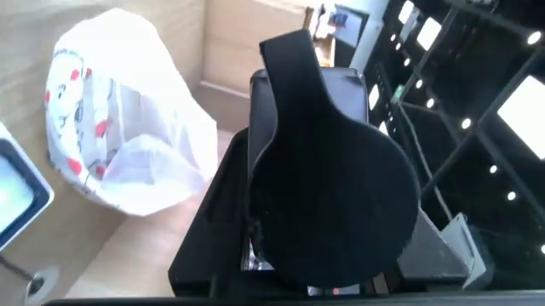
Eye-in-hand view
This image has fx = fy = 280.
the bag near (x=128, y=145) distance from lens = 501 millimetres
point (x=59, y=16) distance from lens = 286 millimetres
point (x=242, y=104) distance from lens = 787 millimetres
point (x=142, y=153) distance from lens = 521 millimetres
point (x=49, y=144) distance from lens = 316 millimetres
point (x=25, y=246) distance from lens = 330 millimetres
